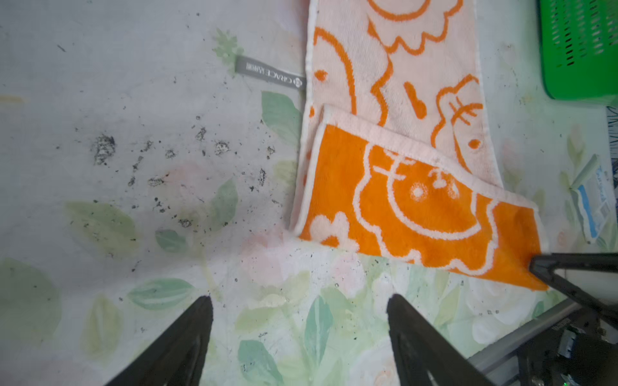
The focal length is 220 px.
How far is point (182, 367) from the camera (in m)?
0.08
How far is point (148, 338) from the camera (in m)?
0.14
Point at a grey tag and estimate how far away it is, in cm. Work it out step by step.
Location: (270, 74)
Endpoints: (234, 62), (306, 84)
Span in pixels = √((306 - 234)² + (84 - 62)²) = 75 px
Real span ≈ 5.9 cm
Depth = focal length · real span / span in pixels = 220 · 5.9 / 75 = 17.3 cm
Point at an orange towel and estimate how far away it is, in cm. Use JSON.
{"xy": [401, 200], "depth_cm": 21.1}
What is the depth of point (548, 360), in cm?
28.3
